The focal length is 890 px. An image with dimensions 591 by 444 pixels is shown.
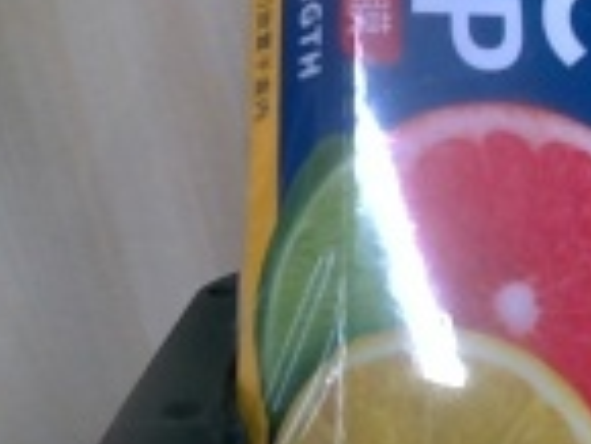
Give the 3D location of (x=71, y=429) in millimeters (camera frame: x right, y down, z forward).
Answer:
(-48, 46, 199)

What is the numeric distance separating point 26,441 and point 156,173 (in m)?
0.066

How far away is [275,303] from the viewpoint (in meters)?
0.068

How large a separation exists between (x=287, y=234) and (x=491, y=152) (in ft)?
0.056

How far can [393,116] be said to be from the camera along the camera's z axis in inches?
2.75

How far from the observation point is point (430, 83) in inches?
2.78

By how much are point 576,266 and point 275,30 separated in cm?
3.2

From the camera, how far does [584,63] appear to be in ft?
0.233

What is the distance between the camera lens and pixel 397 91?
2.77 inches

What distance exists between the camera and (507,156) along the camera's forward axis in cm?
6.8

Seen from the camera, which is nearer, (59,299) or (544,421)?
(544,421)

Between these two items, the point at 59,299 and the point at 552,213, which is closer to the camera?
the point at 552,213

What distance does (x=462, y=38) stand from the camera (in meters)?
0.072

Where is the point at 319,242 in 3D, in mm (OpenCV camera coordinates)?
(2, 2, 68)

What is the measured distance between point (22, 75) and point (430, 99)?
172 mm

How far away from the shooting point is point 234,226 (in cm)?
20.6

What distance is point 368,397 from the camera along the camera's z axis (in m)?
0.063

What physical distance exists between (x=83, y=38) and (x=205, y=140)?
0.132 feet

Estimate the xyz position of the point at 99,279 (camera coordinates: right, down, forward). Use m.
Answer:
(-0.043, 0.013, 0.207)
